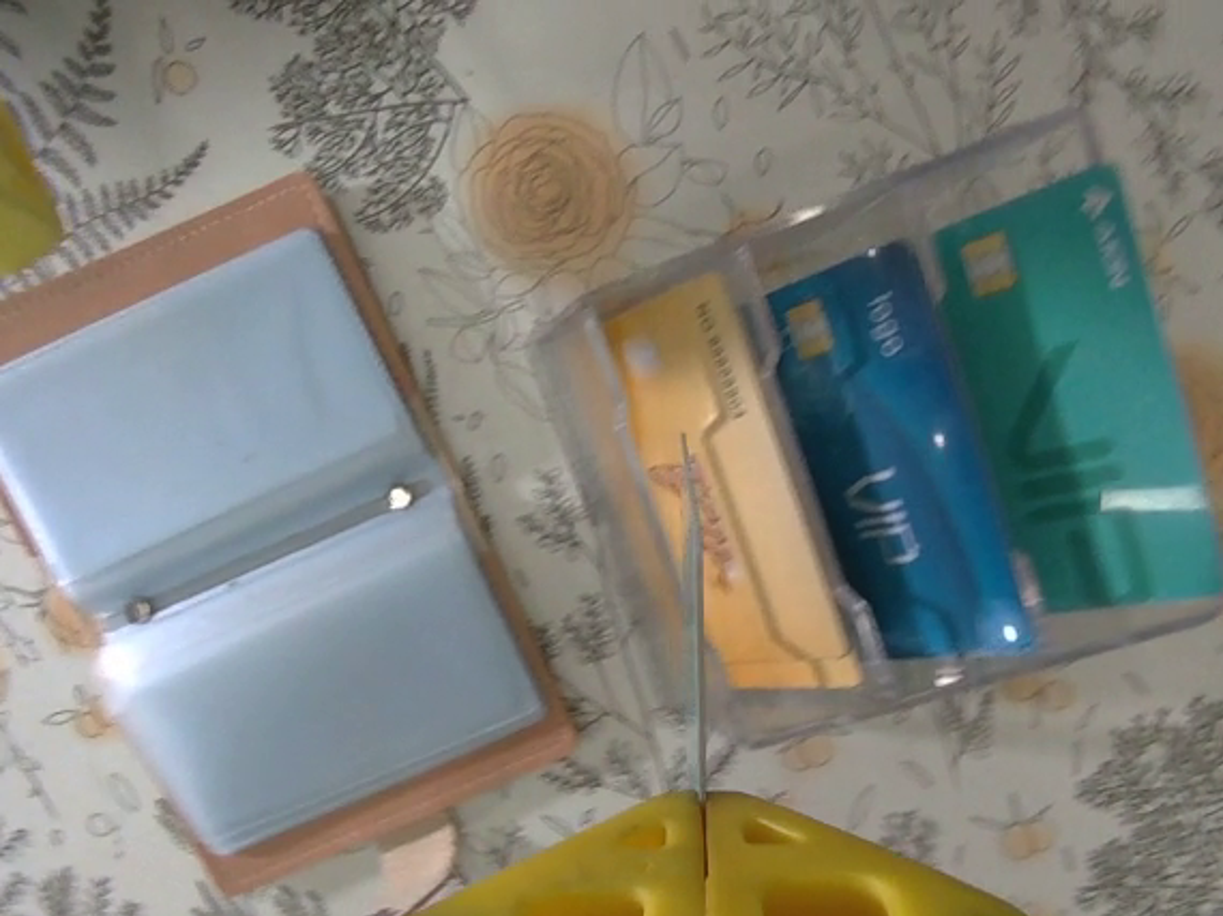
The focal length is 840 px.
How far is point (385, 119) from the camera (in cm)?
20.3
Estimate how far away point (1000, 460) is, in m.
0.176
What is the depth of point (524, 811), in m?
0.228
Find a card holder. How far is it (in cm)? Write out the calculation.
Position in the image: (230, 481)
Endpoints: (123, 252), (394, 831)
Size in pixels = √((394 - 123)² + (831 - 252)²) = 639 px
Real size ≈ 16.1 cm
Depth = focal length × real size / size in pixels = 840 × 16.1 / 639 = 21.2 cm
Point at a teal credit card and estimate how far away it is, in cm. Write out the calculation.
Position in the image: (1056, 337)
Endpoints: (1017, 198), (1135, 604)
Size in pixels = √((1135 - 1017)² + (604 - 198)²) = 423 px
Real size ≈ 8.4 cm
Depth = focal length × real size / size in pixels = 840 × 8.4 / 423 = 16.7 cm
